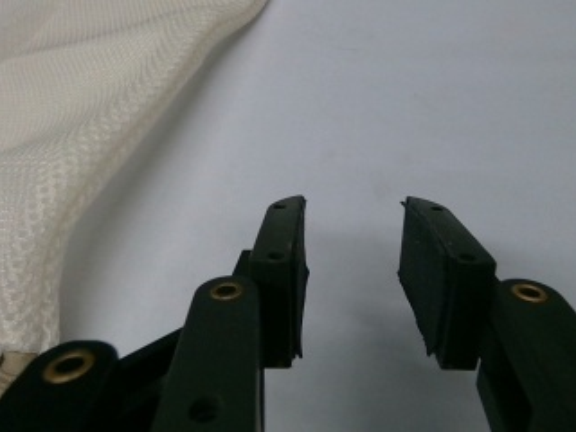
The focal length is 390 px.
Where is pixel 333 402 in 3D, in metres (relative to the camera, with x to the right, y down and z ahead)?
(0.014, 0.056, 0.116)

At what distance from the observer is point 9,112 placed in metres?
0.246

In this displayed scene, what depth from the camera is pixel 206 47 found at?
0.228m

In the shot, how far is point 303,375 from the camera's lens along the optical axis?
0.402 ft

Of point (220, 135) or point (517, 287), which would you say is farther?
point (220, 135)

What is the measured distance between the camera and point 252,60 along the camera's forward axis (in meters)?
0.228

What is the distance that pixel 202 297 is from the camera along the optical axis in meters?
0.074

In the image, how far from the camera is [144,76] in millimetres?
214

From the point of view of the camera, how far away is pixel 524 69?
17.7 cm

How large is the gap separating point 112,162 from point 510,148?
0.168 m

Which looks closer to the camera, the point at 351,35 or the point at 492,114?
the point at 492,114

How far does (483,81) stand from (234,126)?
0.122 m

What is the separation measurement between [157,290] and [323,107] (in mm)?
113

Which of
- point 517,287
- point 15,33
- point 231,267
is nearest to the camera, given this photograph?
point 517,287

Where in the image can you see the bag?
[27, 135]

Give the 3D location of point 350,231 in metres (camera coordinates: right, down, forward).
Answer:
(0.024, 0.006, 0.149)

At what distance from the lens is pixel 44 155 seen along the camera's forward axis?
6.84 inches

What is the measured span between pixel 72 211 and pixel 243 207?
2.55 inches
